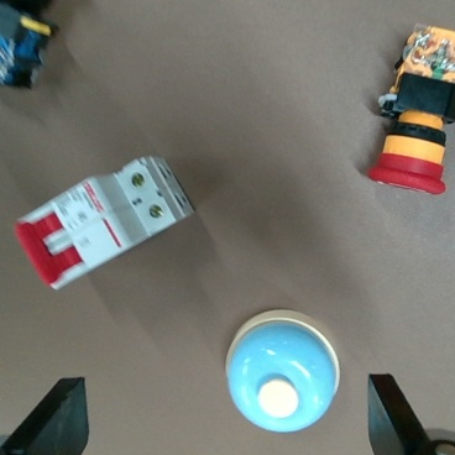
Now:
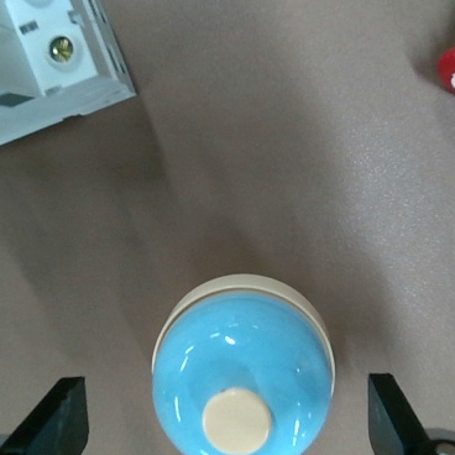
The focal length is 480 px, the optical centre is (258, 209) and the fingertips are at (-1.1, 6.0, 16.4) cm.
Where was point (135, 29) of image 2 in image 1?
[187, 172]
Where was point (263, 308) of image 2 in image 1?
[288, 331]
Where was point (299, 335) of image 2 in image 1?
[310, 345]
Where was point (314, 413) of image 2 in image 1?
[326, 390]
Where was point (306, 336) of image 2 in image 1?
[314, 345]
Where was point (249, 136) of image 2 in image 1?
[265, 226]
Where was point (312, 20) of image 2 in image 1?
[291, 152]
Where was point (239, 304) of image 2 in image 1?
[273, 330]
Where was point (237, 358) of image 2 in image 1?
[275, 362]
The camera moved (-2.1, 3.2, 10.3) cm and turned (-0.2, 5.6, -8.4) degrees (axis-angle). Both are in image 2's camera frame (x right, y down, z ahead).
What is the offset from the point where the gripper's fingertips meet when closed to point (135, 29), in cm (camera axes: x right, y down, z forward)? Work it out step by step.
Match in image 1: (187, 172)
Lens distortion: small
With the camera's turn undone = (187, 172) rotated by (0.2, -5.6, 8.4) degrees = (145, 156)
Shift in y = 156 - 29 = 127 px
Pixels from centre = 156 - 209 = -53 px
Depth = (focal length * move down - pixels from centre * move ahead) / shift = (480 * 3.2 - (-53) * 10.3) / 127 = (1536 - (-545.9)) / 127 = 2081.9 / 127 = 16.4 cm
Right of the camera = (x - centre x) * depth / focal length = (135 - 258) * 16.4 / 480 = -4.2 cm
Down from the camera = (y - centre y) * depth / focal length = (29 - 209) * 16.4 / 480 = -6.1 cm
Offset = (right, down, depth) - fingertips = (-4.2, -6.1, 16.4) - (-1.1, 6.0, 16.4) = (-3.1, -12.1, 0.0) cm
Between the fingers? no
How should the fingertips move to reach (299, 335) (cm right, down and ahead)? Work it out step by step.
Match in image 1: (310, 345)
Lens distortion: small
With the camera's turn undone = (310, 345) rotated by (0.2, -5.6, 8.4) degrees = (243, 345)
Shift in x = 243 - 299 = -56 px
Pixels from centre = 243 - 258 = -15 px
Depth = (focal length * move right - pixels from centre * move ahead) / shift = (480 * (-2.1) - (-15) * 10.3) / (-56) = (-1008 - (-154.5)) / (-56) = -853.5 / (-56) = 15.2 cm
Right of the camera = (x - centre x) * depth / focal length = (299 - 258) * 15.2 / 480 = 1.3 cm
Down from the camera = (y - centre y) * depth / focal length = (335 - 209) * 15.2 / 480 = 4.0 cm
Offset = (right, down, depth) - fingertips = (1.3, 4.0, 15.2) - (-1.1, 6.0, 16.4) = (2.4, -2.0, -1.2) cm
Between the fingers? no
